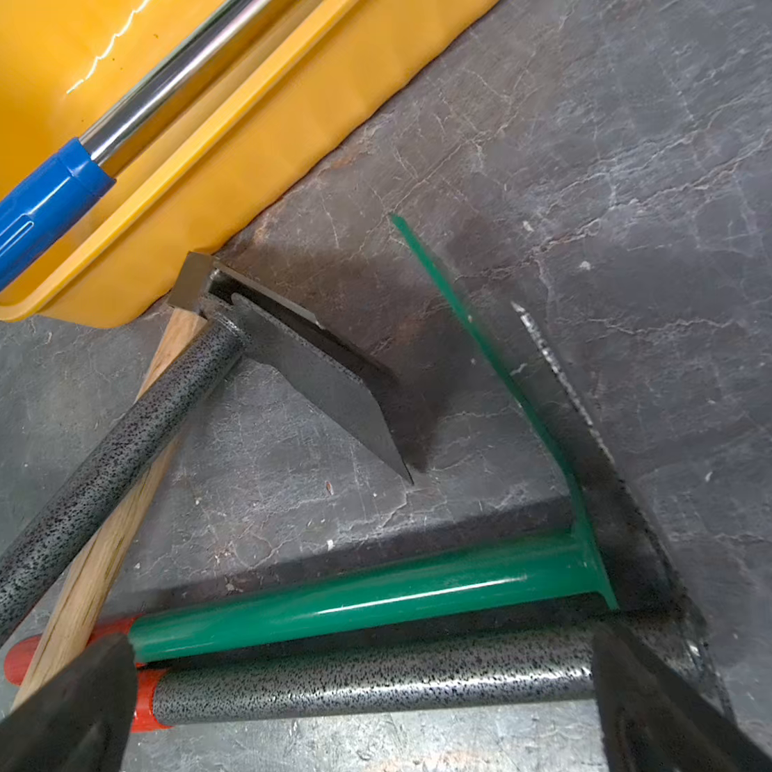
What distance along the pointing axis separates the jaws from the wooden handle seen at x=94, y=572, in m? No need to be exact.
0.12 m
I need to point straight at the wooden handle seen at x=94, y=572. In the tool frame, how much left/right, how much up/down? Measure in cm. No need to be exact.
left by 14 cm, then down by 9 cm
